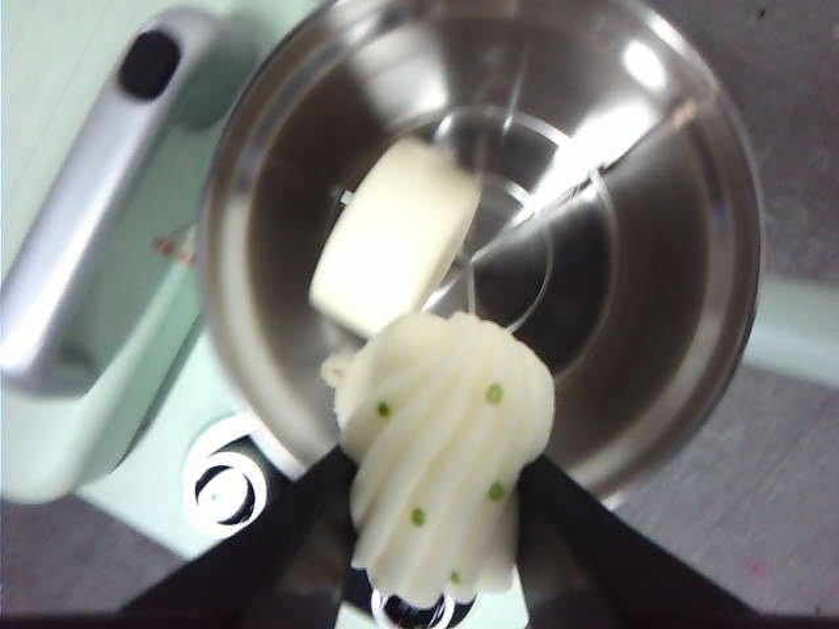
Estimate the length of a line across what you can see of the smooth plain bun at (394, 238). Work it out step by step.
Actual span ≈ 3.7 cm
Edge pixels: (344, 209), (449, 269)
Span in the image = √((449 - 344)² + (269 - 209)²) = 121 px
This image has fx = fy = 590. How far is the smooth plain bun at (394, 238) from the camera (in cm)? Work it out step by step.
Distance = focal length · actual span / span in the image = 590 · 3.7 / 121 = 18.0 cm
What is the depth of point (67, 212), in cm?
18.3
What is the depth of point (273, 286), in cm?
17.8
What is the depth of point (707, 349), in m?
0.166
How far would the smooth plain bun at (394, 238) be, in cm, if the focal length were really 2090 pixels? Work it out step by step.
Distance = focal length · actual span / span in the image = 2090 · 3.7 / 121 = 63.9 cm
